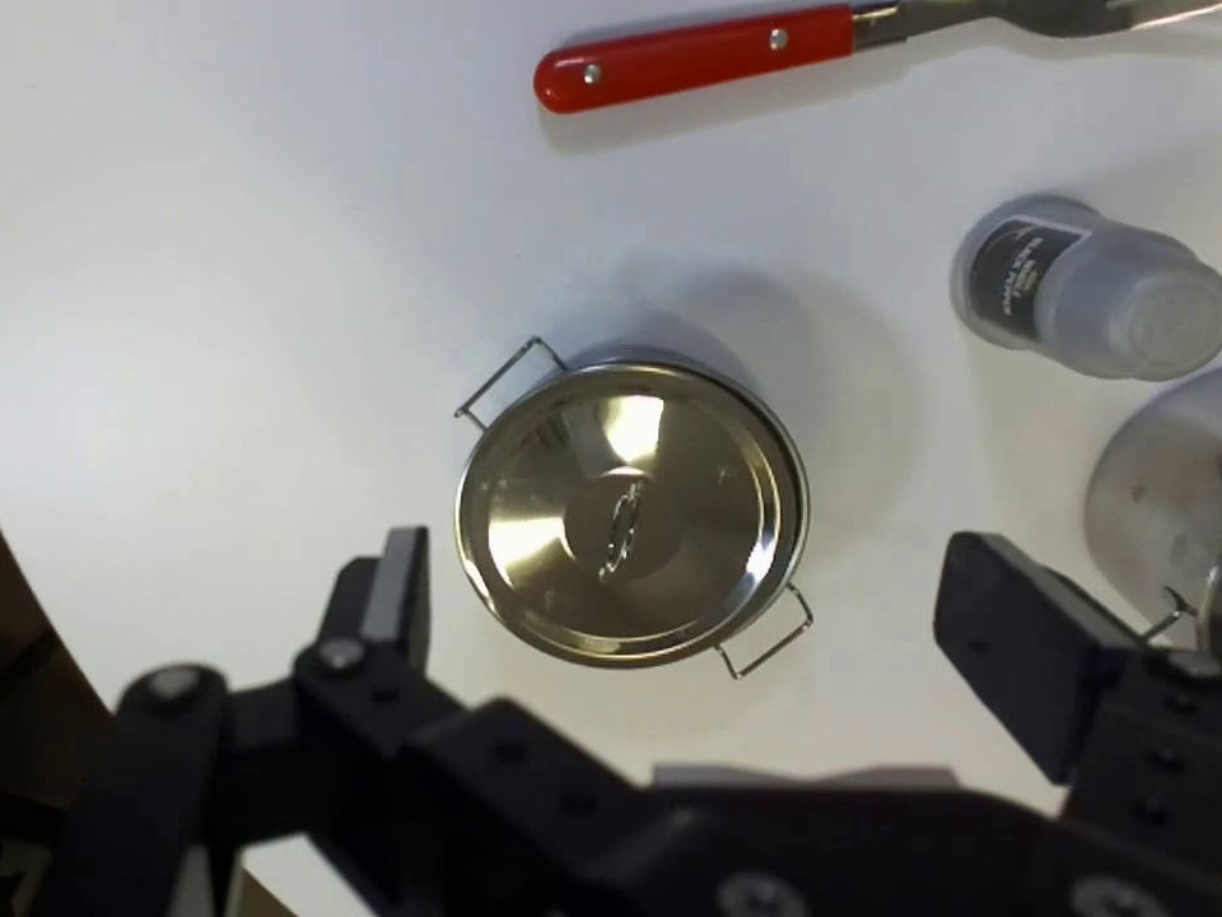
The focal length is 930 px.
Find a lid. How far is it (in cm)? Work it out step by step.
Pixel: (632, 517)
Edge pixels: (456, 514), (807, 514)
Apparent size = 807 - 456 = 351 px
True size: about 10.5 cm
Depth = focal length * true size / apparent size = 930 * 10.5 / 351 = 27.8 cm
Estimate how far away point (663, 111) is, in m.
0.272
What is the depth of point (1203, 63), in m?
0.259
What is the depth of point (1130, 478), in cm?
28.2
